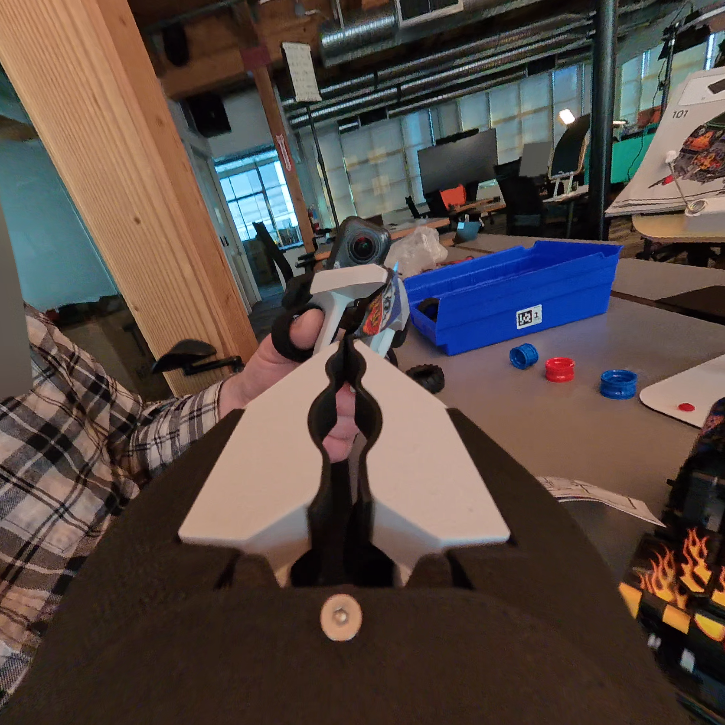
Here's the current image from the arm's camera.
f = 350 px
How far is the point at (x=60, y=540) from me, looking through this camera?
21.2 centimetres.
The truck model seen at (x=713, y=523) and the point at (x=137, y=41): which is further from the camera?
That would be the point at (x=137, y=41).
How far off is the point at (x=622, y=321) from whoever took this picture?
I'd say 54.5 centimetres.
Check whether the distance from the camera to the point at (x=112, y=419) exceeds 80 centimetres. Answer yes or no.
no
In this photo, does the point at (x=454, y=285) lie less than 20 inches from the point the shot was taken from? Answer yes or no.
no
